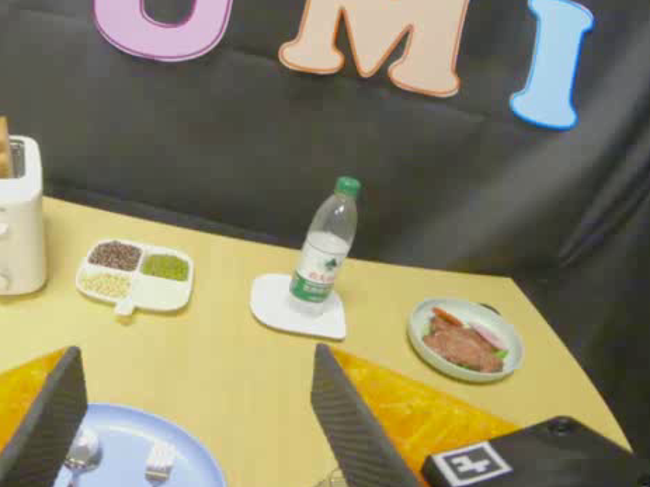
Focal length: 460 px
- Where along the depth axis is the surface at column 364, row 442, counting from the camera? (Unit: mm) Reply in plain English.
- 104 mm.
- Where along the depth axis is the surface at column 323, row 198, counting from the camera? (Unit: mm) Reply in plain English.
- 856 mm.
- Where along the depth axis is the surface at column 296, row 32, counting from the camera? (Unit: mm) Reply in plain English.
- 692 mm.
